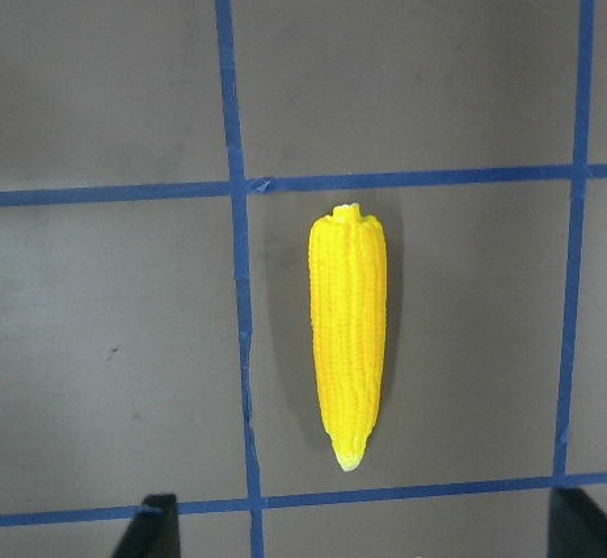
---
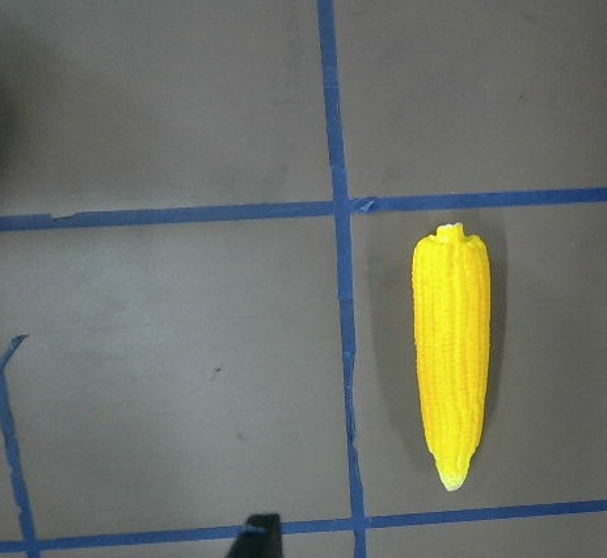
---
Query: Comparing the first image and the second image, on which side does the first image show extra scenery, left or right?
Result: right
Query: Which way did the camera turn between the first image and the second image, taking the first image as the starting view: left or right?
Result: left
